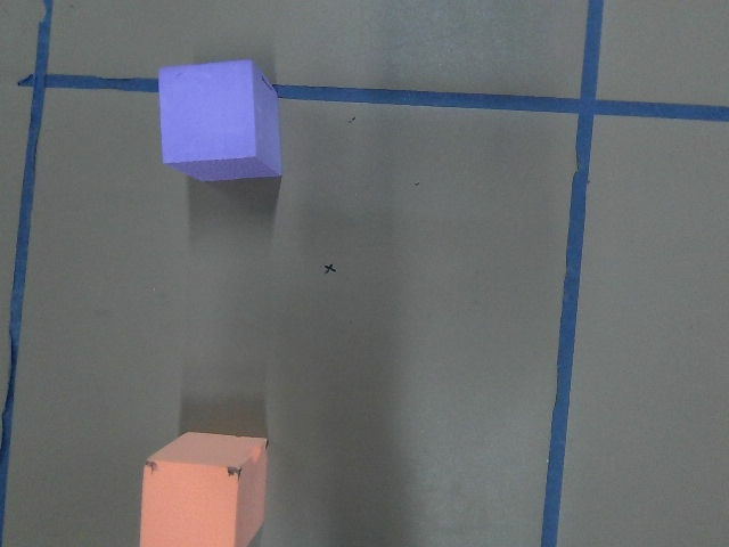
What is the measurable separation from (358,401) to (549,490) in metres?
0.142

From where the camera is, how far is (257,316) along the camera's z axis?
0.378 meters

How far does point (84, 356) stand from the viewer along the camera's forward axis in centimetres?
39.1

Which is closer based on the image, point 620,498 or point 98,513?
point 620,498

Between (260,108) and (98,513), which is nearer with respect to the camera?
(260,108)

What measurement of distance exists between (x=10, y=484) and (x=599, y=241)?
0.465 metres

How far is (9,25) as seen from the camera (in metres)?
0.401

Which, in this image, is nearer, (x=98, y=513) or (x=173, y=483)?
(x=173, y=483)

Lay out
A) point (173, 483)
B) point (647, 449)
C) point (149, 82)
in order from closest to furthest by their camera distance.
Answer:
point (173, 483) < point (647, 449) < point (149, 82)

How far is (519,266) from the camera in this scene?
1.183ft

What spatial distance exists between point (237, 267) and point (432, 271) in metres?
0.140

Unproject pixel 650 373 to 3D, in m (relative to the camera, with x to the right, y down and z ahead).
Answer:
(0.190, 0.068, 0.351)

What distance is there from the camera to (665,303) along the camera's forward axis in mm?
350

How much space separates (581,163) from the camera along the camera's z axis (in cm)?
35.7

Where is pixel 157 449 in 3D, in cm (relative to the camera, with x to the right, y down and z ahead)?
(-15.2, 13.0, 38.5)

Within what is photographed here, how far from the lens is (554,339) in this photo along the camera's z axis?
0.357m

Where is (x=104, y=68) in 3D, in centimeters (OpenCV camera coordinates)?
(-19.6, -15.2, 39.3)

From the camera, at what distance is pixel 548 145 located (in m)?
0.360

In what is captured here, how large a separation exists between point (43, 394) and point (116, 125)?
0.209m

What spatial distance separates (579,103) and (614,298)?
134 millimetres

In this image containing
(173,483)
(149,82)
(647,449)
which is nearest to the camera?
(173,483)

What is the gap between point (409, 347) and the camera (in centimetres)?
36.7

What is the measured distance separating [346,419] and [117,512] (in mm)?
185
